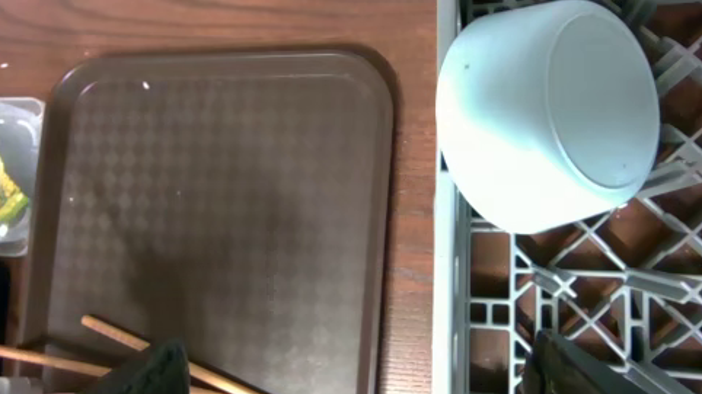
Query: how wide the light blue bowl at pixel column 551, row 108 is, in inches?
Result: Approx. 4.3 inches.
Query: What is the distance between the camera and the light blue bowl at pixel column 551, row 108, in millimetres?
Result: Approx. 199 millimetres.
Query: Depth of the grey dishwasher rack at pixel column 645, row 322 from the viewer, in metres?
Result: Approx. 0.272 metres.
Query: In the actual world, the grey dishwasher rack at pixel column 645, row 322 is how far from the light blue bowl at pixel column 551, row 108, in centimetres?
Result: Approx. 15.8 centimetres.
